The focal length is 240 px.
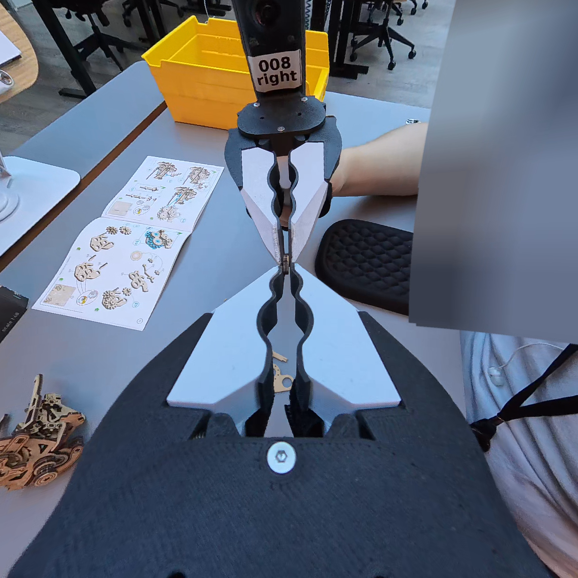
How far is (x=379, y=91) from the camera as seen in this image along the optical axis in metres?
2.189

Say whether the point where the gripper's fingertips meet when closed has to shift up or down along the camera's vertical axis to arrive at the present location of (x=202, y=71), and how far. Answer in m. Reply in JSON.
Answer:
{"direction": "up", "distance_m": 0.339}

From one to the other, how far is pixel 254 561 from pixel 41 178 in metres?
0.574

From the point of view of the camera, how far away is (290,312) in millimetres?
301

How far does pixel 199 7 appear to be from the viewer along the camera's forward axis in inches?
119.72

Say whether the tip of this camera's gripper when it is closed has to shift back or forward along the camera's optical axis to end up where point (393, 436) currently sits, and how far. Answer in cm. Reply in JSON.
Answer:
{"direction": "back", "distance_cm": 9.6}

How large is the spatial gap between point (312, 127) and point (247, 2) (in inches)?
3.02

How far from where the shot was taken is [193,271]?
325 millimetres

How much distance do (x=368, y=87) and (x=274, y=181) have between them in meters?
2.791

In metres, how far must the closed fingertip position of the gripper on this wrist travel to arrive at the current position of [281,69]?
0.159

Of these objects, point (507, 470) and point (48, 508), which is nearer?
point (48, 508)

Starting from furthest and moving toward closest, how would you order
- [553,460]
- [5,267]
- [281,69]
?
[5,267] > [553,460] > [281,69]

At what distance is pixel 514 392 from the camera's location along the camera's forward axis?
0.869 feet

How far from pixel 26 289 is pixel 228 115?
41.8 centimetres

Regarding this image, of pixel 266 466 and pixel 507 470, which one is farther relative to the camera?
pixel 507 470

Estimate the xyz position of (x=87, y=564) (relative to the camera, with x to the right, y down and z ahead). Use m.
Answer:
(-0.032, 0.043, 0.038)

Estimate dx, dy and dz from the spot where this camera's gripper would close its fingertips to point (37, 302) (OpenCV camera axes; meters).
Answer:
(-0.304, 0.031, 0.141)

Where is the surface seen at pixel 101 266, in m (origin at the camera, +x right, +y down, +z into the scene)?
(-0.246, -0.029, 0.317)

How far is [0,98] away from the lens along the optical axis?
28.3 centimetres

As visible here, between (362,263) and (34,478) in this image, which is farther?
(362,263)

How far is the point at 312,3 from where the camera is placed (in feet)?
4.045

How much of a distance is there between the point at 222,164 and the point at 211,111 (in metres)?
0.116

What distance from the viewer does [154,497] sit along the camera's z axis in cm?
4.5

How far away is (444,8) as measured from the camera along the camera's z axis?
10.823 feet

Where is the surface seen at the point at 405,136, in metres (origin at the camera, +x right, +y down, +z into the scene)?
(0.168, -0.221, 0.351)

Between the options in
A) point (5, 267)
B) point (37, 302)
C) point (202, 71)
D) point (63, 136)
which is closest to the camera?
point (37, 302)

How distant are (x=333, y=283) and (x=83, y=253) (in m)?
0.333
